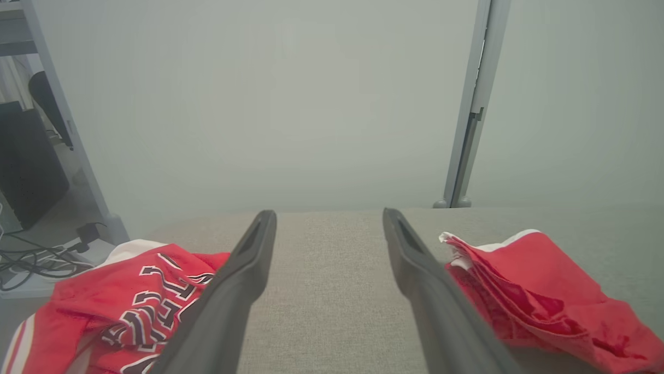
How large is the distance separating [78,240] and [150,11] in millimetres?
948

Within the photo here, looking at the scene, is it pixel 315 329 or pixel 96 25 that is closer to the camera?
pixel 315 329

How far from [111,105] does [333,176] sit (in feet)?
1.850

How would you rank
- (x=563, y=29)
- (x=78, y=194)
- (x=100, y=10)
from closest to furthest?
(x=100, y=10), (x=563, y=29), (x=78, y=194)

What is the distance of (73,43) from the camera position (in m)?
0.573

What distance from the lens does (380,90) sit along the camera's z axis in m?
0.655

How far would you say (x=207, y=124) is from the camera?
0.667 meters

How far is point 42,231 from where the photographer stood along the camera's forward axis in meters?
1.193

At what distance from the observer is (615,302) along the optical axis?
0.221m

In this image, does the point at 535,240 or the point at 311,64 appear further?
the point at 311,64

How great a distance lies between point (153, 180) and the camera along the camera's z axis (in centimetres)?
72.0

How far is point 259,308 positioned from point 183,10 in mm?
622

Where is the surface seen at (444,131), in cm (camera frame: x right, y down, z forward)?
(29.4, -14.5, 70.6)

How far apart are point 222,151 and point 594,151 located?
40.60 inches

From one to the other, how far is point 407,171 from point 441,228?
1.157 feet

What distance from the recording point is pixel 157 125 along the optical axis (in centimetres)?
66.0

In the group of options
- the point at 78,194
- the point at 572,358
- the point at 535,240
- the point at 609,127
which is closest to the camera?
the point at 572,358

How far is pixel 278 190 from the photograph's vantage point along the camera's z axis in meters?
0.752

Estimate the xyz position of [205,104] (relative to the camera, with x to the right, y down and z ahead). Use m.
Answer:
(-0.301, -0.196, 0.647)

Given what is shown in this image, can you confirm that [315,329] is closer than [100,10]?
Yes

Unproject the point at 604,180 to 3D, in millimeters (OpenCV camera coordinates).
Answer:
(822, -20, 769)

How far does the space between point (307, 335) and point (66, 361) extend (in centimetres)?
18.2

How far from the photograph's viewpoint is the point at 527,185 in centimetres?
77.9
